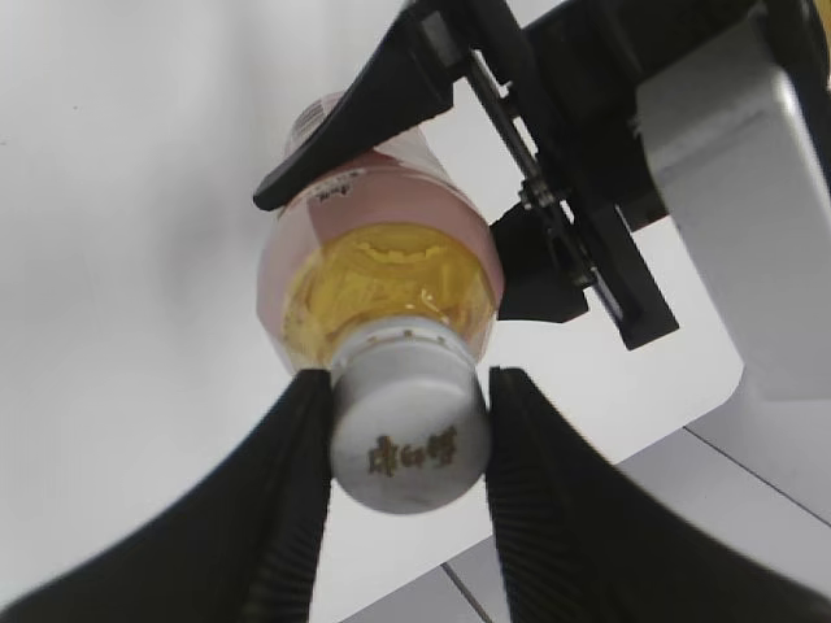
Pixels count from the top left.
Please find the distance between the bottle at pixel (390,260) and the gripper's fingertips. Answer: 3.3 cm.
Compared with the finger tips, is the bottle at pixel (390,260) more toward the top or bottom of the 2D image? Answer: Top.
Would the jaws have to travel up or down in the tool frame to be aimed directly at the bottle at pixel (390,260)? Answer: Up.
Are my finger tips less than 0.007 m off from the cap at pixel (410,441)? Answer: No.
